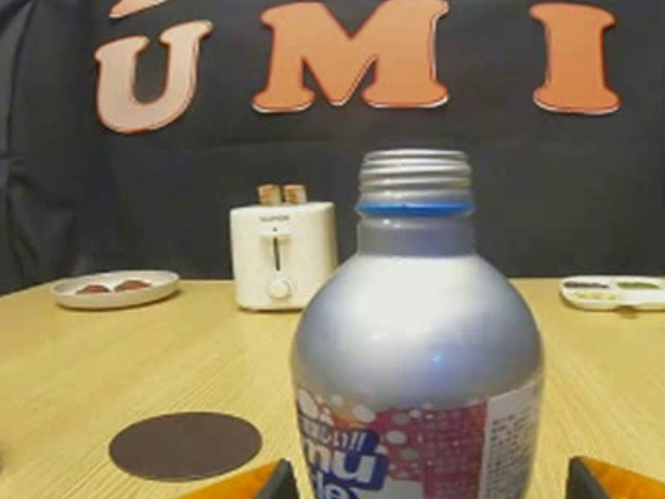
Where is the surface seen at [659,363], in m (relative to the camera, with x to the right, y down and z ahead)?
(0.281, 0.113, 0.381)

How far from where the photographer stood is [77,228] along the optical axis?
1119 millimetres

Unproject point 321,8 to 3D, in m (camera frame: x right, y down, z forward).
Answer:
(-0.040, -0.539, 0.925)

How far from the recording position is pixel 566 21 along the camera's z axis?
795mm

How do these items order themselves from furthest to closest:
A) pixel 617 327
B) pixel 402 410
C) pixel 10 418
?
pixel 617 327 > pixel 10 418 > pixel 402 410

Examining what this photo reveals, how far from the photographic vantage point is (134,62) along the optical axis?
105.4 centimetres

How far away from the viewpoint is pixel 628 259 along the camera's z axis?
0.78m

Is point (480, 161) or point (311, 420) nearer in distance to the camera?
point (311, 420)

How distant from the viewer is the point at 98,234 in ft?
3.56

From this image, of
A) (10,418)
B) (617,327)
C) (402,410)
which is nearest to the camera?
(402,410)

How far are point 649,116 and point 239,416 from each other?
2.743 feet

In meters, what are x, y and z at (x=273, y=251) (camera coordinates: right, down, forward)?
(-0.077, 0.002, 0.683)

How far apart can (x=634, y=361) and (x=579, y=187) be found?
49.6 cm

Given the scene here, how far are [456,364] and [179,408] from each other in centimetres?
30.8

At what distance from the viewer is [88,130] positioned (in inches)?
44.21

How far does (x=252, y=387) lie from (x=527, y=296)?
0.43 metres

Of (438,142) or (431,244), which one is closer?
(431,244)

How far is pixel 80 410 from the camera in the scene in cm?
35.3

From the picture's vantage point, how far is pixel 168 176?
3.357 feet

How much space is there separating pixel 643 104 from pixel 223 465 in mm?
884

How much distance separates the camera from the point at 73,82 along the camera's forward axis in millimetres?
1107

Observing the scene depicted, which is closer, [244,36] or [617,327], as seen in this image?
[617,327]
